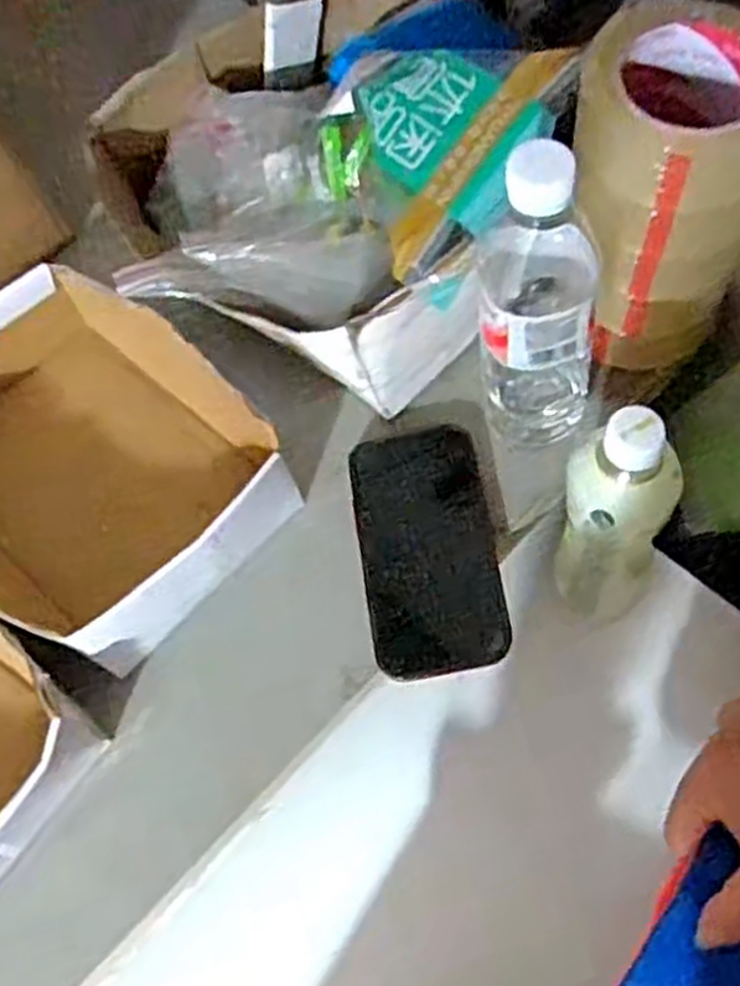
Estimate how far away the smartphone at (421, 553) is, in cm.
57.1
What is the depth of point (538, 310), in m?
0.48
